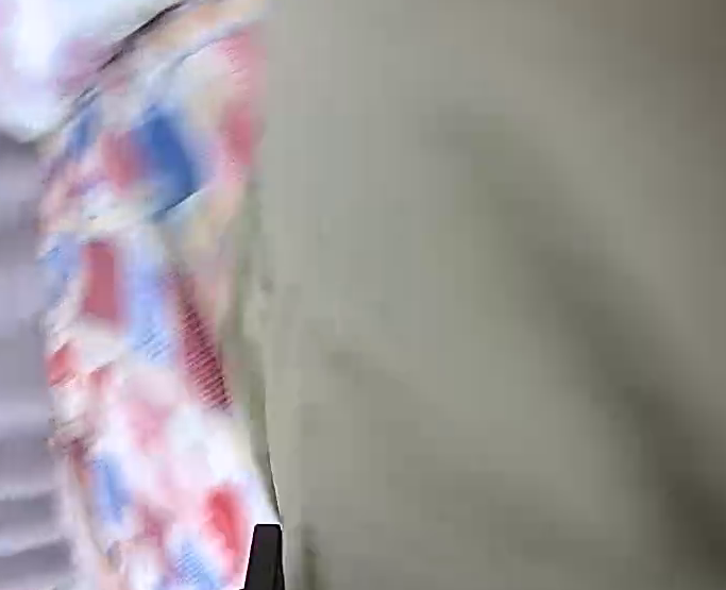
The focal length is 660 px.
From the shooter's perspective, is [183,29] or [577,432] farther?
[183,29]

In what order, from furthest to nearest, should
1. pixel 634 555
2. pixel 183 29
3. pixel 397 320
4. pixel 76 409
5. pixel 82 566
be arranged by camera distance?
1. pixel 82 566
2. pixel 76 409
3. pixel 183 29
4. pixel 397 320
5. pixel 634 555

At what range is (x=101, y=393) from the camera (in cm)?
78.0

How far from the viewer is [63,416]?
1.004m

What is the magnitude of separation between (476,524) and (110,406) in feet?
2.478

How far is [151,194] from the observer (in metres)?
0.499

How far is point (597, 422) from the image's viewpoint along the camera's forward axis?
64 mm

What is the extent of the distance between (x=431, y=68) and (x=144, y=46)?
439 mm

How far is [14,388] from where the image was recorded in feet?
3.169

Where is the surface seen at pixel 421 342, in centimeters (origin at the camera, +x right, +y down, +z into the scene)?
(0.7, 0.6, 7.8)

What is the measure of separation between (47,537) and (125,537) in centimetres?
31.5

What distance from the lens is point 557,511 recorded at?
0.213 feet

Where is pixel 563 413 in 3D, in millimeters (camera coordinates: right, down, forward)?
(21, 12, 66)

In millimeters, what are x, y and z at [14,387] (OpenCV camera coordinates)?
(-573, 141, 966)

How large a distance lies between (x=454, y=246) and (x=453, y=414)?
0.78 inches

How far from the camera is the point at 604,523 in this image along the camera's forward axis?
62mm

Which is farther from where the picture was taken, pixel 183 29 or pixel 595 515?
pixel 183 29

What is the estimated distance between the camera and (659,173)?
6.2cm

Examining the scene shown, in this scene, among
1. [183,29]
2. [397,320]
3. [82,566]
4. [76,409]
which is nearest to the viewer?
[397,320]

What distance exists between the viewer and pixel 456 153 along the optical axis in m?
0.079

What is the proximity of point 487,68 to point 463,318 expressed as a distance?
0.101 feet

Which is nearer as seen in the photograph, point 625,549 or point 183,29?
point 625,549

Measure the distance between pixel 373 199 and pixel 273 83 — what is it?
0.111 ft
